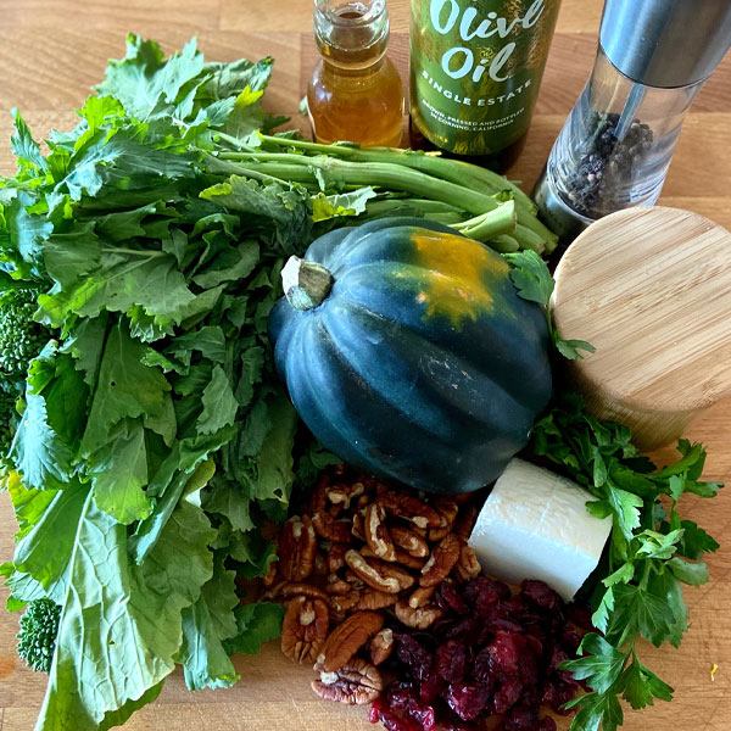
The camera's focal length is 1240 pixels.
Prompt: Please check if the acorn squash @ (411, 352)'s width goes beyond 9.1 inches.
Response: No

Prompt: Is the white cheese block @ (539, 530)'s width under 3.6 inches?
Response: Yes

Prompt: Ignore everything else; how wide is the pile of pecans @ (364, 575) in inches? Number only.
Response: 4.2

